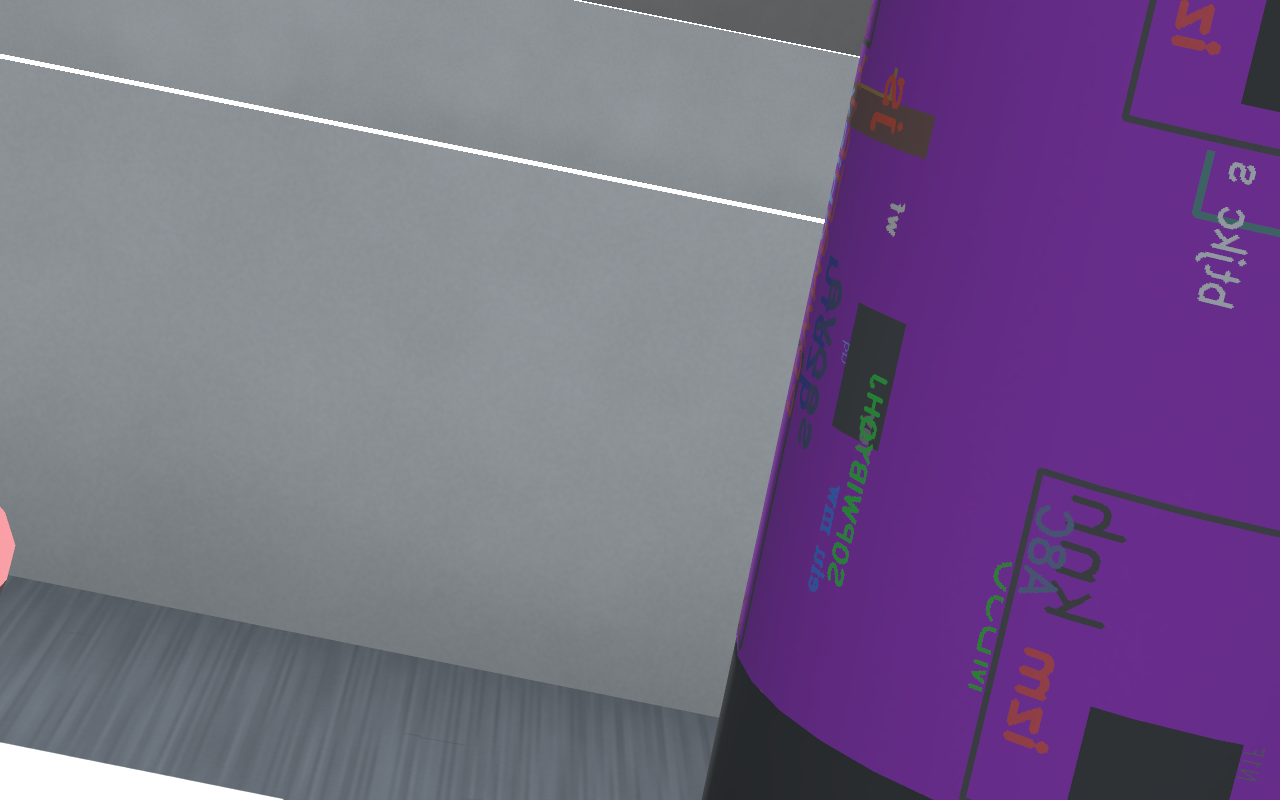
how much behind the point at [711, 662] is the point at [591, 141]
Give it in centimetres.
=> 38.1 cm
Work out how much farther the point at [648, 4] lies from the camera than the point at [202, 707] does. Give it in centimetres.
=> 97.7 cm
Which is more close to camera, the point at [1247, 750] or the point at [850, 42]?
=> the point at [1247, 750]
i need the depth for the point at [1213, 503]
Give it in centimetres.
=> 21.4 cm
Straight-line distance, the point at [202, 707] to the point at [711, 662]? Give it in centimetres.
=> 7.7 cm
